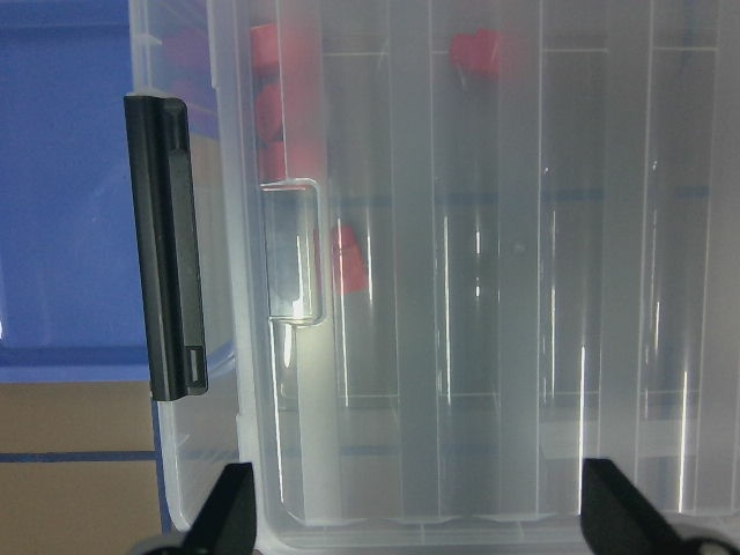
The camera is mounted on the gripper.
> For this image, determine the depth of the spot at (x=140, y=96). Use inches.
~11.4 inches
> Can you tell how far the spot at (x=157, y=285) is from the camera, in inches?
~11.8 inches
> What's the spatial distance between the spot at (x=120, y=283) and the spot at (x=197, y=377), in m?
~0.204 metres
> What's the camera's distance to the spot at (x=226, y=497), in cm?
~12.6 centimetres
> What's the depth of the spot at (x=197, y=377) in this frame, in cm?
~32.6 centimetres
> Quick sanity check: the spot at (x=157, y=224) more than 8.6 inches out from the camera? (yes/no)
yes
